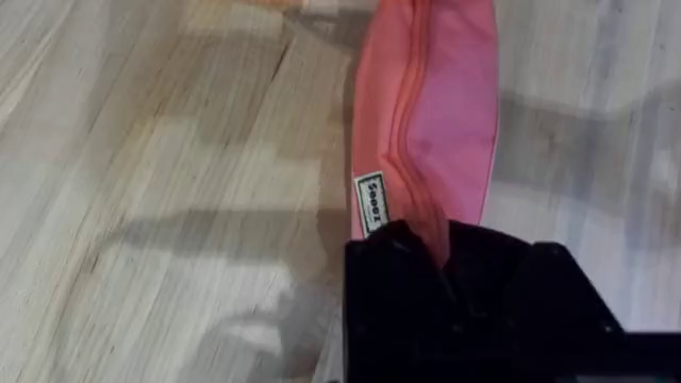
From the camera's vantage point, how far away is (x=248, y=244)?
24.7 centimetres

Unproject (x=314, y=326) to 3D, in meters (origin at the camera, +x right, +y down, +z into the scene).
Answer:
(-0.015, 0.082, 0.244)

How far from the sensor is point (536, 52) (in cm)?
30.8

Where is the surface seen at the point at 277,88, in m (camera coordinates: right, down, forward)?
(-0.042, -0.074, 0.268)

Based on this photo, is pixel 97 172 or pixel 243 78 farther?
pixel 243 78

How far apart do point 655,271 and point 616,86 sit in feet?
0.486

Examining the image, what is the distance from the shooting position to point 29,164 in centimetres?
23.5

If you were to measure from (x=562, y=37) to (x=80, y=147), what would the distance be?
0.364 m

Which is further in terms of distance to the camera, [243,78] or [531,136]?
[531,136]

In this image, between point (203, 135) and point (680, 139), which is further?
point (680, 139)

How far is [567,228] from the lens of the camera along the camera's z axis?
0.285 metres

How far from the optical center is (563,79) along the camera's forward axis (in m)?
0.308

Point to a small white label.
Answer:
[370, 202]

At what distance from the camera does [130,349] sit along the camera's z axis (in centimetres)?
22.6

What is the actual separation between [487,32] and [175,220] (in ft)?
0.708

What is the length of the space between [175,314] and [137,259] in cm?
4.0

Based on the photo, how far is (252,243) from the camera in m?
0.247

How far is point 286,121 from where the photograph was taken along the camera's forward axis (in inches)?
10.43
